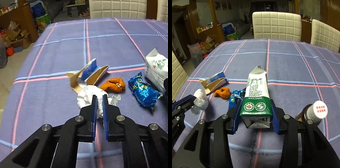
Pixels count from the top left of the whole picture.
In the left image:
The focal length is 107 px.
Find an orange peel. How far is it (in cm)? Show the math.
Position in the image: (114, 85)
Edges: (100, 85), (125, 85)
Size in pixels = 125 − 100 = 25 px
Actual size ≈ 4.7 cm
Distance from the camera = focal length × actual size ÷ size in pixels = 107 × 4.7 ÷ 25 = 20.1 cm
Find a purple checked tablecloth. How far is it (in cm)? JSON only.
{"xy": [108, 42], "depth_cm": 33.1}
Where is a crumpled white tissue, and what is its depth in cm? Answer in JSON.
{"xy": [88, 95], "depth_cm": 14.0}
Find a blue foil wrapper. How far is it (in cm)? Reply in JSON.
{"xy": [143, 91], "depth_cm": 16.6}
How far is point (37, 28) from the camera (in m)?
2.105
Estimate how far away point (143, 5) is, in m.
0.594
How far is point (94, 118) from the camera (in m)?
0.081
